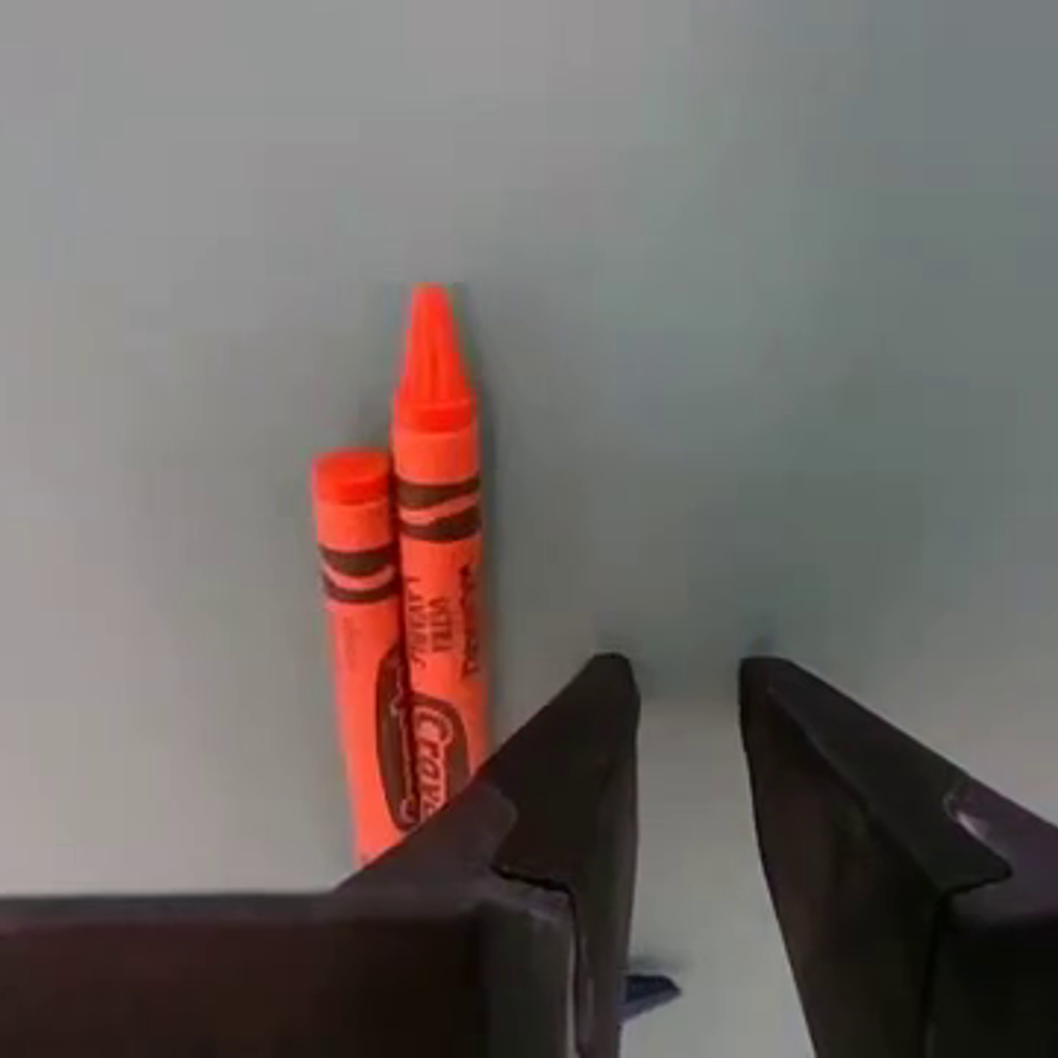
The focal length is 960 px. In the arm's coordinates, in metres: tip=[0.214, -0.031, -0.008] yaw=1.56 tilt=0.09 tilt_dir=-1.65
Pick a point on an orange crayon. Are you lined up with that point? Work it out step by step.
Orange crayon: pixel (433, 409)
Spot straight below the gripper: (691, 687)
Gap right in the image: about -0.026 m
Gap up in the image: about 0.036 m
Image right, in the arm's axes = (cos(yaw), sin(yaw)) = (cos(1.56), sin(1.56)) = (0.011, 1.000)
Image up, in the arm's axes = (-sin(yaw), cos(yaw)) = (-1.000, 0.011)
Move = gap right * image right + gap up * image up = -0.026 * (0.011, 1.000) + 0.036 * (-1.000, 0.011) = (-0.036, -0.026) m
Goal = tip + move = (0.214, -0.031) + (-0.036, -0.026) = (0.178, -0.057) m
Length of the move = sqrt((-0.036)^2 + (-0.026)^2) = 0.044 m
Lined up (within 0.02 m)? 0.044 >= 0.02, so no
